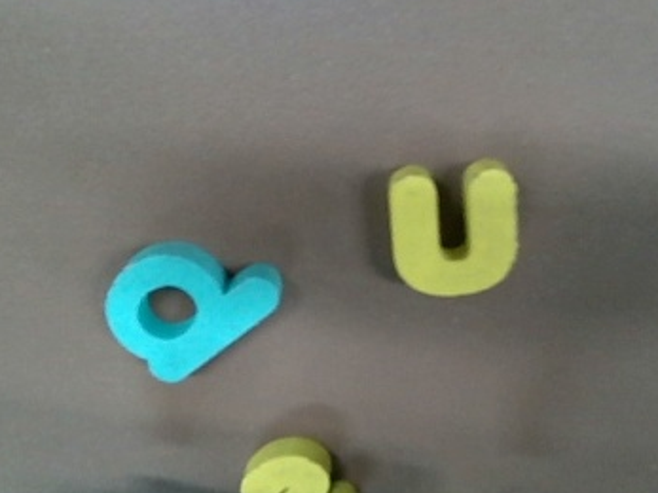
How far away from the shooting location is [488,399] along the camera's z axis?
154 mm

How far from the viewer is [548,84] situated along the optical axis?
0.441 feet

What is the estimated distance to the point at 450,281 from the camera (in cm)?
13.8

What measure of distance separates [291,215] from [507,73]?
0.159ft

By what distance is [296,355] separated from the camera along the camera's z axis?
0.504 ft

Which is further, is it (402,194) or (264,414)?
(264,414)

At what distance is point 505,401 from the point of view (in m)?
0.154

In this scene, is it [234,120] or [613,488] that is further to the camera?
[613,488]

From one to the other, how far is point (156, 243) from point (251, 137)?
2.9 centimetres

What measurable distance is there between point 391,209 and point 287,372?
44 mm

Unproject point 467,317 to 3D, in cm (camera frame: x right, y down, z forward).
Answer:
(2.8, 1.5, 14.9)

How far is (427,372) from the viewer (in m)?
0.153

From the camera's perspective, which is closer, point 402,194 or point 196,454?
point 402,194

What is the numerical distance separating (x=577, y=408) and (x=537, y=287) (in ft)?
0.097

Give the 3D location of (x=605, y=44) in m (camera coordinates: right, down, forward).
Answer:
(0.050, -0.036, 0.132)

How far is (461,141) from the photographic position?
0.454 feet

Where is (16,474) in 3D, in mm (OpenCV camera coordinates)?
(-71, 52, 166)

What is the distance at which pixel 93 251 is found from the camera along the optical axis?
14.9 cm

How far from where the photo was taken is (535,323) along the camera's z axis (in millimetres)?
149

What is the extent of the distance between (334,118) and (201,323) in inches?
1.84

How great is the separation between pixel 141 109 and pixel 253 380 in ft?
0.196
